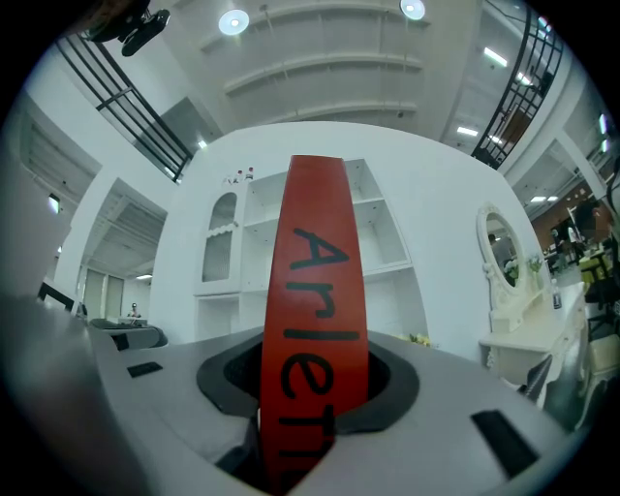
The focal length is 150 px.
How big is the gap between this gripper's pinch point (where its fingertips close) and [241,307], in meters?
0.550

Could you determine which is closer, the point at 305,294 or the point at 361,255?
the point at 305,294

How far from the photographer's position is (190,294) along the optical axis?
2.851 feet

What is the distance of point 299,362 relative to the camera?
0.201 feet

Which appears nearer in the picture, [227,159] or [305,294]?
[305,294]

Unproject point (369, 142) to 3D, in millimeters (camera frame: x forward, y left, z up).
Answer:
(1144, -589, 1033)

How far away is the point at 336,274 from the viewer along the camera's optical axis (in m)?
0.081

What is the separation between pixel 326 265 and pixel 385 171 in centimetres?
123.8

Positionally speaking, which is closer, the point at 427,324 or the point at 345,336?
the point at 345,336

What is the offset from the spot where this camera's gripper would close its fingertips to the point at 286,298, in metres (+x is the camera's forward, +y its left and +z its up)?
(-0.032, 0.004, 0.028)

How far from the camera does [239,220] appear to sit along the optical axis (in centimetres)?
69.4

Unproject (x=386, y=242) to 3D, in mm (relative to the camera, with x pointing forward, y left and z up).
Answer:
(681, -393, 47)

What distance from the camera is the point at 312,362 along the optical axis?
2.41 inches

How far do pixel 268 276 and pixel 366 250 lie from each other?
1.914 feet

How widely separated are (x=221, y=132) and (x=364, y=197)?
13.077 feet

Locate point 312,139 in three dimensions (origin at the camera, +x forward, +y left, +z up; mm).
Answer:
(1305, -54, 1172)

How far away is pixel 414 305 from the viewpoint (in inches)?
19.69

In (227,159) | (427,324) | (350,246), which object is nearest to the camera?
(350,246)

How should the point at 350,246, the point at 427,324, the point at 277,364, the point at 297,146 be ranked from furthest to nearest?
1. the point at 297,146
2. the point at 427,324
3. the point at 350,246
4. the point at 277,364

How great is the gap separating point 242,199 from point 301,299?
82.4cm

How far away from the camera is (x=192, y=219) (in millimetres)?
1167

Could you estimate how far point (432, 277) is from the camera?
66.6 cm

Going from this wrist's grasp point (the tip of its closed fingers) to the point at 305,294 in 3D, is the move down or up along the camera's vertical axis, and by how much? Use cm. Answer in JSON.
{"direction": "up", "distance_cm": 3.0}

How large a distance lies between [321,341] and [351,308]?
2.3cm

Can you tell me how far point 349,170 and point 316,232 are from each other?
2.885 ft

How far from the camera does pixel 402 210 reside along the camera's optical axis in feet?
2.749

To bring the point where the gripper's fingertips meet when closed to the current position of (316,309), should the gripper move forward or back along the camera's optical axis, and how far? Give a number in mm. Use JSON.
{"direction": "back", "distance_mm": 34}
